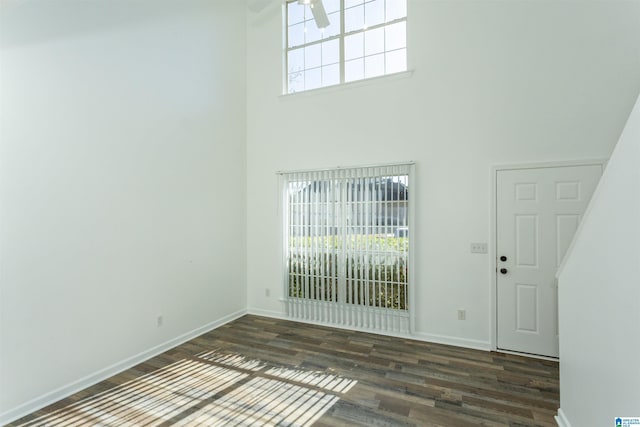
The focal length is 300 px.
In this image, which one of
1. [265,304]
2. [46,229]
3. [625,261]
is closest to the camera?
[625,261]

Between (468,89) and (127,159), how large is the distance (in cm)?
370

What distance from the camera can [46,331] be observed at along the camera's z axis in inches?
91.3

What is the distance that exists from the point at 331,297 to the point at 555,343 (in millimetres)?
2472

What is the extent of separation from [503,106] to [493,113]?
0.38 ft

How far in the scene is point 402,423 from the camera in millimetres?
2104

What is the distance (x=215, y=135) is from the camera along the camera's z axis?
404cm

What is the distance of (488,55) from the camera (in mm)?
3338

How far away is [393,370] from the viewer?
9.37 feet

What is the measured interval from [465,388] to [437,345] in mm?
923

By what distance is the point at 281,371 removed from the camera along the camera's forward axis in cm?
286

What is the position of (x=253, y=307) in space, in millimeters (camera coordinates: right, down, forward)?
(-1014, 1433, 4578)

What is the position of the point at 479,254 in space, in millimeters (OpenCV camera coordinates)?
(1795, 461, 3379)

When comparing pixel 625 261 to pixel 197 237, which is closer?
pixel 625 261

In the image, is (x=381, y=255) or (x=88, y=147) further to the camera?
(x=381, y=255)

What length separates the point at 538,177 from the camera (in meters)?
3.16

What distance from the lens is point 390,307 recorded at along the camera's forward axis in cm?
373

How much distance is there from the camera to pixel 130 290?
293 centimetres

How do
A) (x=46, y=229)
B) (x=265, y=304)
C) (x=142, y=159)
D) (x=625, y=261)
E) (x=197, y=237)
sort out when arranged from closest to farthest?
1. (x=625, y=261)
2. (x=46, y=229)
3. (x=142, y=159)
4. (x=197, y=237)
5. (x=265, y=304)

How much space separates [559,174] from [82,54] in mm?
4616

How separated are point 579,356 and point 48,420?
3596 mm

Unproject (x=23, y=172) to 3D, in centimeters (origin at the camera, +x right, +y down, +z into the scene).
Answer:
(-217, -30, 220)

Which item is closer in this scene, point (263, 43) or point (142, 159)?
point (142, 159)
